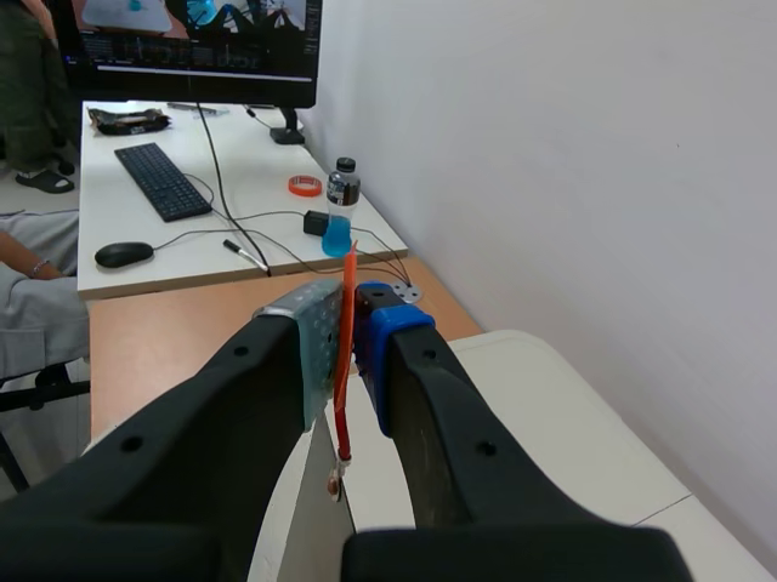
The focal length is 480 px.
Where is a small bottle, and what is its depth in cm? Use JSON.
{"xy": [344, 187], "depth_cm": 96.8}
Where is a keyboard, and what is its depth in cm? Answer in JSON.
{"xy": [176, 200], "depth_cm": 110.7}
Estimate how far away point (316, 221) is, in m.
1.097
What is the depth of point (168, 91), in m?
1.169
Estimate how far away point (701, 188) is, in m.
0.559
